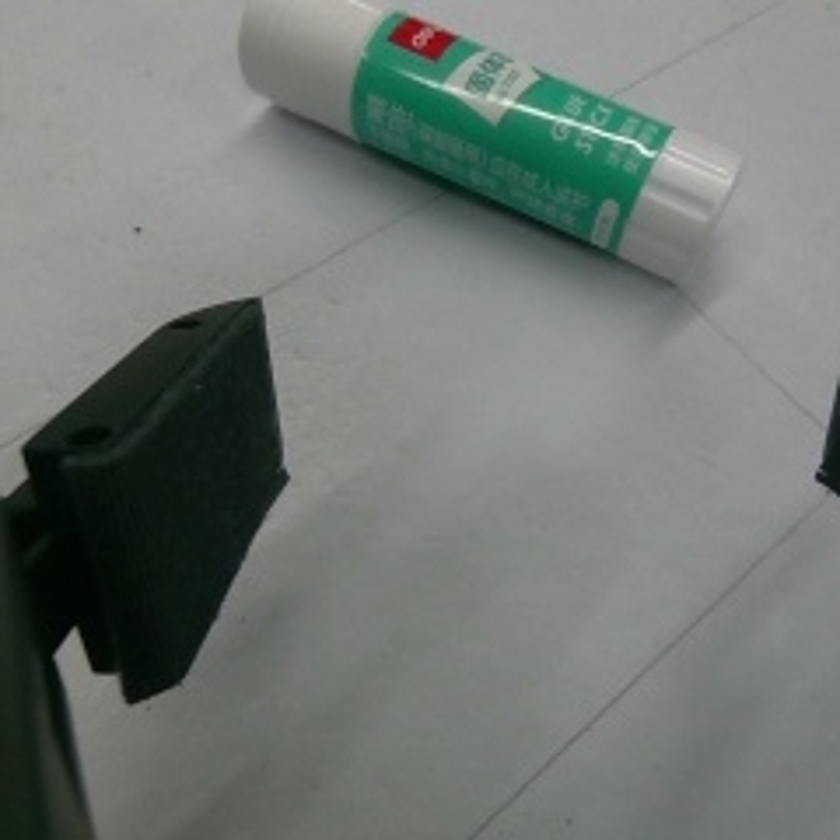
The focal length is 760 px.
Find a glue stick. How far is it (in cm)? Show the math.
Location: (491, 131)
Edges: (451, 184), (508, 56)
Size in pixels = √((508 - 451)² + (184 - 56)²) = 140 px
Physical size ≈ 2.5 cm
Distance from the camera = focal length · physical size / size in pixels = 760 · 2.5 / 140 = 13.6 cm
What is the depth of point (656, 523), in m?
0.127
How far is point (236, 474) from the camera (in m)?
0.092
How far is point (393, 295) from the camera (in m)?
0.142
